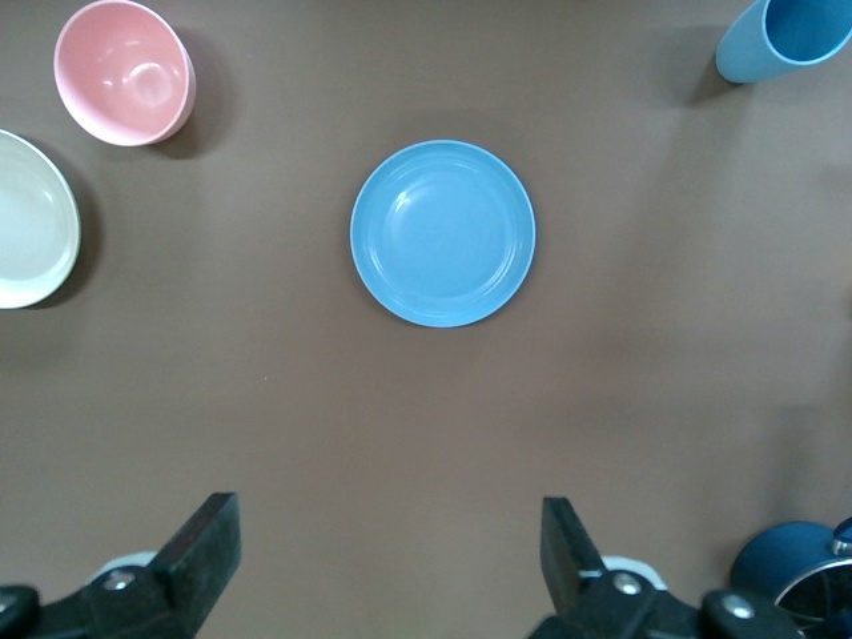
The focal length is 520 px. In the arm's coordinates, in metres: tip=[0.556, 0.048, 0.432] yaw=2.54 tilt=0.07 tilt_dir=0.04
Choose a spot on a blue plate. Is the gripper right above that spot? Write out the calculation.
Blue plate: at (442, 233)
Going straight down, the gripper lands at: (436, 316)
Error right in the picture: about 0.007 m
Error up in the picture: about 0.092 m
Picture right, in the arm's axes = (cos(yaw), sin(yaw)) = (cos(2.54), sin(2.54)) = (-0.824, 0.566)
Picture up, in the arm's axes = (-sin(yaw), cos(yaw)) = (-0.566, -0.824)
Move = error right * picture right + error up * picture up = 0.007 * (-0.824, 0.566) + 0.092 * (-0.566, -0.824) = (-0.058, -0.072) m
Target = tip + move = (0.556, 0.048) + (-0.058, -0.072) = (0.498, -0.024) m
Distance to move = sqrt((-0.058)^2 + (-0.072)^2) = 0.092 m
Lined up (within 0.02 m)? 0.092 >= 0.02, so no
